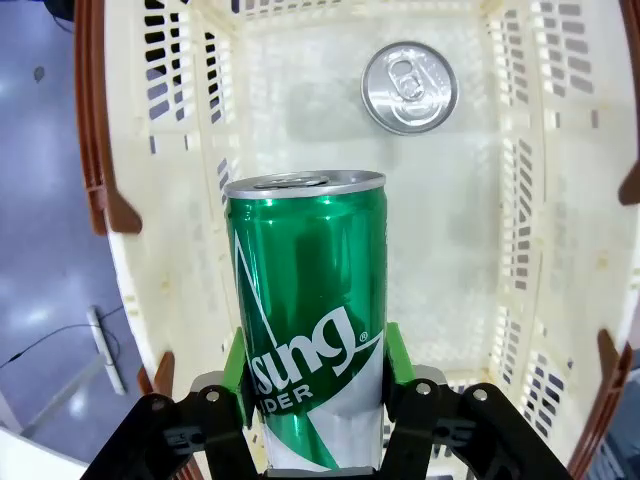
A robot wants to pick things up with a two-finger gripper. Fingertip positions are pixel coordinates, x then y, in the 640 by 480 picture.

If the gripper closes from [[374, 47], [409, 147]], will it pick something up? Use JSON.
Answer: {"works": true}

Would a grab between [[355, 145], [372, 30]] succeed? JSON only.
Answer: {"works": true}

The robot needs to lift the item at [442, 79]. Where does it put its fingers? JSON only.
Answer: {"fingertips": [[356, 57], [452, 131]]}

